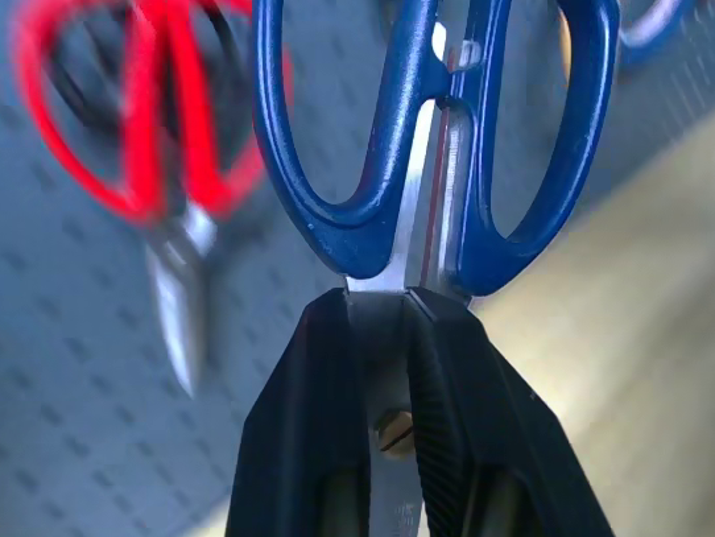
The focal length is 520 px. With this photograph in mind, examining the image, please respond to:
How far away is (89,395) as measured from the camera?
9.17 inches

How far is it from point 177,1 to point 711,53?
527 mm

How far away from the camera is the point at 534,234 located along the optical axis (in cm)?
10.8

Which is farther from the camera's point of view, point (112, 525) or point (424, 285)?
point (112, 525)

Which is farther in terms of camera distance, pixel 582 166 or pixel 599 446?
pixel 599 446

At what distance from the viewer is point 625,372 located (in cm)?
33.1

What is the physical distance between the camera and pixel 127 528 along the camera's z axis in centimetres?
28.3

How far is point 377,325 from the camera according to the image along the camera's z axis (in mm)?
95

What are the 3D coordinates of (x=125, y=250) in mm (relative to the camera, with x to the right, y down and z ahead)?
(-96, -8, 213)

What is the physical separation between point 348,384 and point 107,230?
17.2 centimetres

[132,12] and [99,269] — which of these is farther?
[99,269]

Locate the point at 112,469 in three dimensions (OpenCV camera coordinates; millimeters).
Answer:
(-124, 102, 260)

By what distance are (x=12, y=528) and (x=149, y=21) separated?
23.8 centimetres

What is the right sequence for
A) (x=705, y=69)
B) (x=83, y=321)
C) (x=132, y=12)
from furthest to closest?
(x=705, y=69) → (x=83, y=321) → (x=132, y=12)

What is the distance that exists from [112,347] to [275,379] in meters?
0.186

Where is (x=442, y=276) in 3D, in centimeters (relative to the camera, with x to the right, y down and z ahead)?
(1.6, 0.1, 10.0)

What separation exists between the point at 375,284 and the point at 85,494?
9.48 inches

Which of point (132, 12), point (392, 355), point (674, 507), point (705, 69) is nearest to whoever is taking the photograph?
point (392, 355)

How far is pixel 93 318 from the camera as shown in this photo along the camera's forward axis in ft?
0.715

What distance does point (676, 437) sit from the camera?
29.5cm

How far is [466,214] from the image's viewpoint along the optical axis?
9.8cm

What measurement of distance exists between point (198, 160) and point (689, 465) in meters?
0.290

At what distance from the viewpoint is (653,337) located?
1.144 ft
